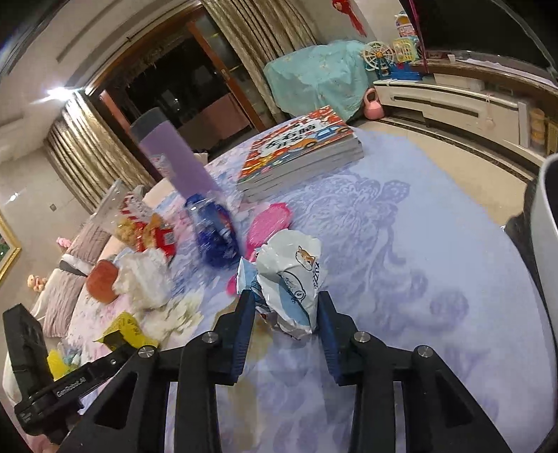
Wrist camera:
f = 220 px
Question: Which is farther from the spot the photo was taken from, point 347,94 or point 380,225?
Answer: The farther one is point 347,94.

Question: Which is farther from the spot the photo was taken from, point 340,209 or point 215,92?
Answer: The farther one is point 215,92.

Question: Which is farther from the spot the photo was taken from, point 238,93 or point 314,127?
Answer: The farther one is point 238,93.

Question: At what distance from the camera does point 386,100 appear?
Answer: 1.28 m, roughly.

